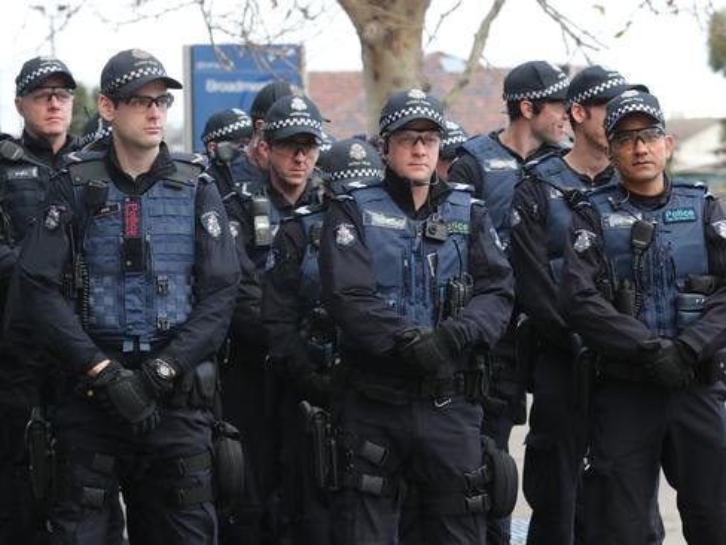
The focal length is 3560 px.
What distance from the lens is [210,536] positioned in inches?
504

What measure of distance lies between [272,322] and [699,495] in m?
2.47

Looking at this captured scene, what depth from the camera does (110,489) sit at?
12.7 m

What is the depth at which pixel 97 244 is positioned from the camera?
501 inches

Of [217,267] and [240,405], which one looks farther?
[240,405]

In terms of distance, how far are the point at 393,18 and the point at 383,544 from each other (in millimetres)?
14965

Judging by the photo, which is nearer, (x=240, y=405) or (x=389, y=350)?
(x=389, y=350)

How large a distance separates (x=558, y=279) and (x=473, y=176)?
165 centimetres

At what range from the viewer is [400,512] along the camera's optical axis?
13.5 meters

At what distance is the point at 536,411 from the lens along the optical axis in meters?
15.1

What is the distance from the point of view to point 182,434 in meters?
12.6

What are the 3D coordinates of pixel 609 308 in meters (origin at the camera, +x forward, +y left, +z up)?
(13.25, -0.92, -0.14)

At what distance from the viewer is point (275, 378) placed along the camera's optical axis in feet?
51.9

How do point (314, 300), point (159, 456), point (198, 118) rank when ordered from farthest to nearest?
point (198, 118), point (314, 300), point (159, 456)

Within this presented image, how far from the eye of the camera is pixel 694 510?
13.3 meters

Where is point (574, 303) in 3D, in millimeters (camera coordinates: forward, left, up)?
(13386, -797, -115)

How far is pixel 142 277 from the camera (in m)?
12.7

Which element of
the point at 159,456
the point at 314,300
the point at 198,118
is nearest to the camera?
the point at 159,456

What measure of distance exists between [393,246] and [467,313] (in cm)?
45

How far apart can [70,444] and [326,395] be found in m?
2.56

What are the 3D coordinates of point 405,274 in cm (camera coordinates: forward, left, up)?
(1315, -16, -1)

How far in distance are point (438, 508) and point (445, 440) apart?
252mm

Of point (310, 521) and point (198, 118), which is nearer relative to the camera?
point (310, 521)
